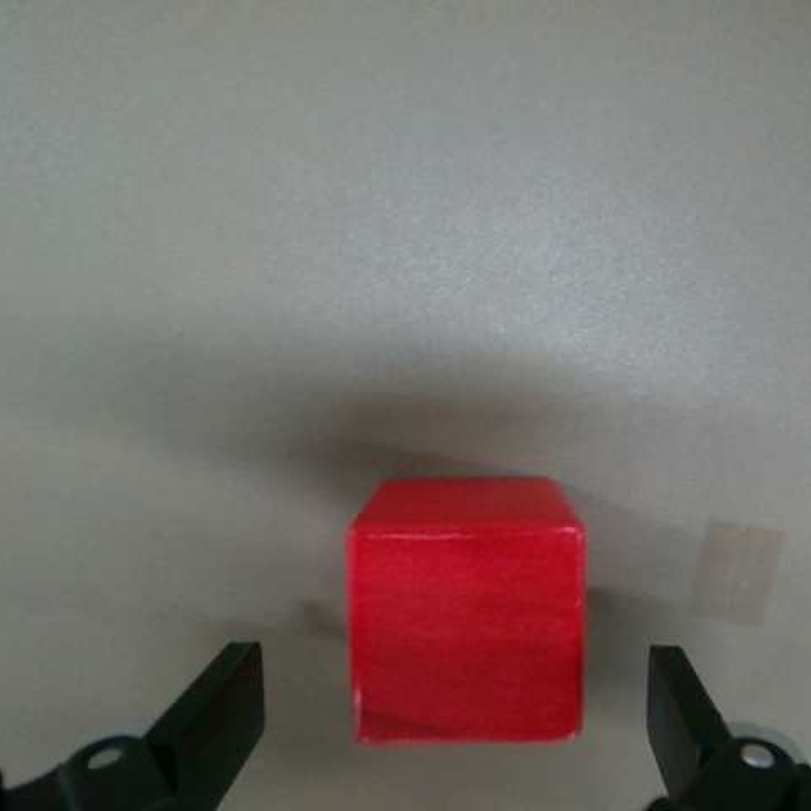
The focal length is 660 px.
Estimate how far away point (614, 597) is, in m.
0.192
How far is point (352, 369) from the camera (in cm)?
18.1
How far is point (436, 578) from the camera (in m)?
0.141
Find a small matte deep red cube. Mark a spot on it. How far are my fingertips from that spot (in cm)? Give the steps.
Where the fingertips would meet: pixel (457, 660), depth ≈ 16.4 cm
Small matte deep red cube: pixel (465, 566), depth ≈ 14.1 cm
Ahead = object depth − fingertip depth = 14.1 − 16.4 = -2.3 cm
Right of the fingertips ≈ 0.3 cm
Down from the fingertips ≈ -2.9 cm
Total distance = √(ahead² + right² + down²) = √((-2.3)² + 0.3² + (-2.9)²) = 3.7 cm
